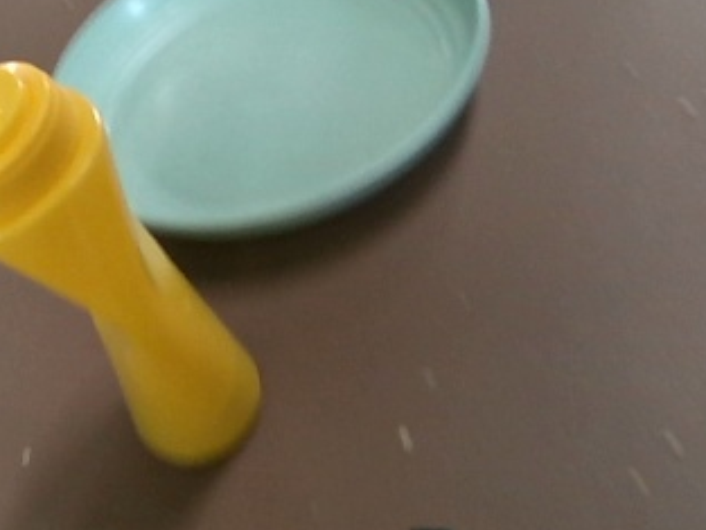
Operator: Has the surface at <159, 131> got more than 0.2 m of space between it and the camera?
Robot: yes
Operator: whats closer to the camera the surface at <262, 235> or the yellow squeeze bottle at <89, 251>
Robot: The yellow squeeze bottle at <89, 251>, it seems.
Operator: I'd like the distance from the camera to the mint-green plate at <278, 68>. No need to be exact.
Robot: Maybe 0.40 m.
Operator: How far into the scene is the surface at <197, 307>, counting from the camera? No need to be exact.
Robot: Estimated at 0.25 m.
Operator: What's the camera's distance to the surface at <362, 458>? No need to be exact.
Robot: Depth: 0.28 m.
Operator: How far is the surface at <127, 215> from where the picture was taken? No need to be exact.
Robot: Close to 0.20 m.
